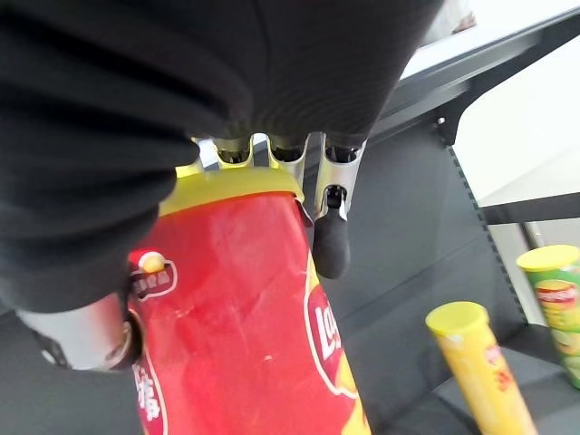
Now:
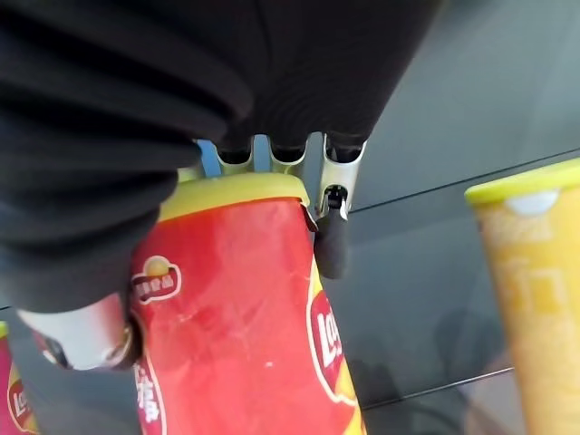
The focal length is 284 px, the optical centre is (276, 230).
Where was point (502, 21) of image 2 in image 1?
[424, 201]
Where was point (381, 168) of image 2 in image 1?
[380, 287]
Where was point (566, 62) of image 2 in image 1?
[460, 213]
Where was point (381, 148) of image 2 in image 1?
[377, 276]
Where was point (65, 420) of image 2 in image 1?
out of view
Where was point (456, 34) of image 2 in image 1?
[402, 212]
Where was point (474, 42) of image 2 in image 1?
[412, 214]
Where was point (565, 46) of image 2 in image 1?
[458, 205]
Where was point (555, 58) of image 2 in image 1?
[453, 213]
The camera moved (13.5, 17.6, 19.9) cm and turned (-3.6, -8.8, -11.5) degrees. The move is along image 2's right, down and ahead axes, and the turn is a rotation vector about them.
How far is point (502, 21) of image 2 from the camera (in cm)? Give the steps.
In image 1: (424, 201)
Lens distortion: small
Without the rotation = (424, 201) rotated by (3.6, 8.8, 11.5) degrees = (491, 217)
Shift in y = 217 - 21 = 196 px
Pixels from centre = 217 - 230 = -13 px
Depth = (focal length × move down - pixels from centre × move ahead) / shift = (284 × 17.6 - (-13) × 19.9) / 196 = (4998.4 - (-258.7)) / 196 = 5257.1 / 196 = 26.8 cm
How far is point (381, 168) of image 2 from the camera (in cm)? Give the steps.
In image 1: (380, 287)
Lens distortion: small
Without the rotation = (380, 287) rotated by (3.6, 8.8, 11.5) degrees = (418, 297)
Shift in y = 297 - 168 = 129 px
Pixels from centre = 297 - 230 = 67 px
Depth = (focal length × move down - pixels from centre × move ahead) / shift = (284 × 17.6 - 67 × 19.9) / 129 = (4998.4 - 1333.3) / 129 = 3665.1 / 129 = 28.4 cm
